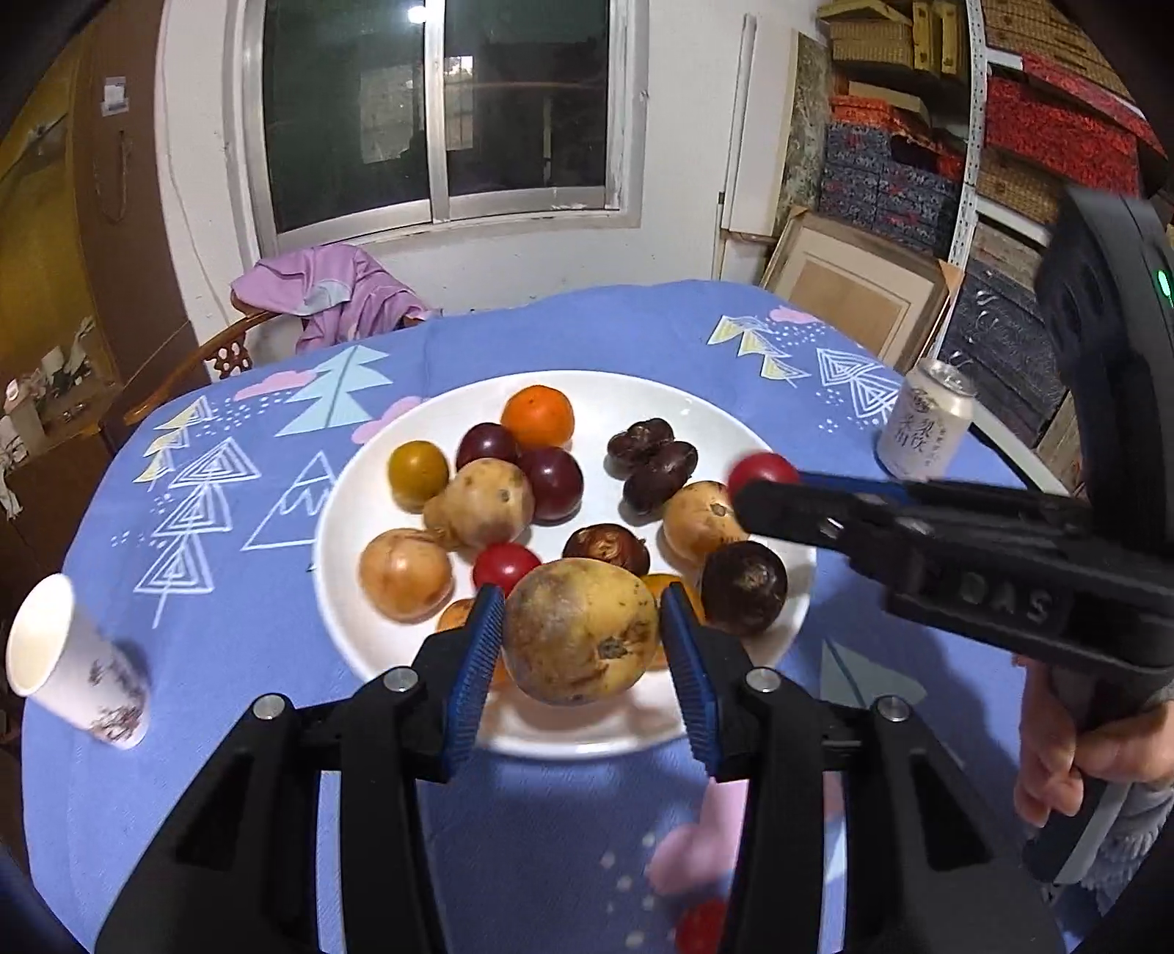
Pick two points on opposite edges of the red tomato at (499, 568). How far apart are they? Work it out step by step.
Actual size: about 2.6 cm
Endpoints: (480, 586), (522, 547)
Size in pixels = sqrt((522 - 480)^2 + (586 - 547)^2) = 57 px
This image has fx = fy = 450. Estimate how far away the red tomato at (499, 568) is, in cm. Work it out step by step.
Distance = focal length * actual size / size in pixels = 450 * 2.6 / 57 = 20.5 cm
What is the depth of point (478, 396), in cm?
30.5
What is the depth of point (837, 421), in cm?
35.1
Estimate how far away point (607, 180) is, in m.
1.199
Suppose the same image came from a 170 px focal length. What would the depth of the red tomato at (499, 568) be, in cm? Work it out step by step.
Distance = focal length * actual size / size in pixels = 170 * 2.6 / 57 = 7.8 cm
